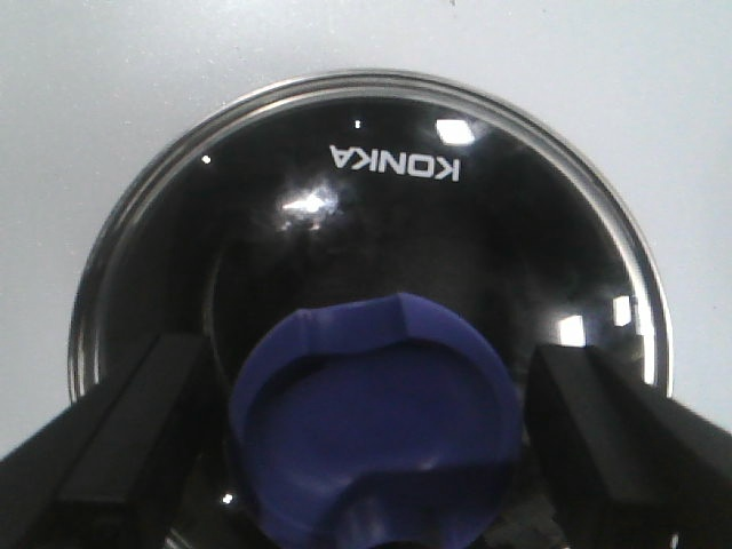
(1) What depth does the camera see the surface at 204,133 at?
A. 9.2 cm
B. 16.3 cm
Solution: B
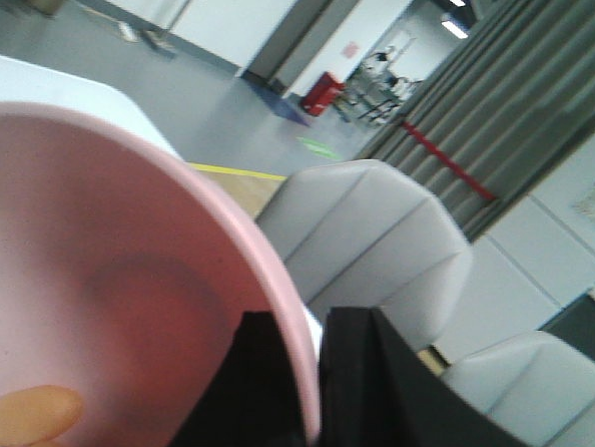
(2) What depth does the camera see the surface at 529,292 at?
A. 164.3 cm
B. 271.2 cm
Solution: B
